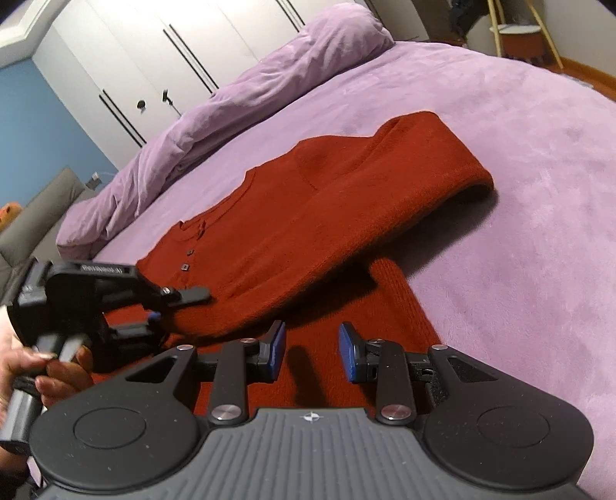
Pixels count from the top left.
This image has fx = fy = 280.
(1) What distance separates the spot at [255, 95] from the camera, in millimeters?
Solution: 723 mm.
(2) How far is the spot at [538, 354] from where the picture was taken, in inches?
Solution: 3 in.
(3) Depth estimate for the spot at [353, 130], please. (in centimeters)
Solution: 34 cm.
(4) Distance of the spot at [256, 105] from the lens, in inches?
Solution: 29 in.
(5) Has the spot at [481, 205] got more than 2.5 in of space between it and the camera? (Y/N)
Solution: Y.
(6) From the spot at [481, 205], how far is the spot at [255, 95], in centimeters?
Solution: 77 cm.
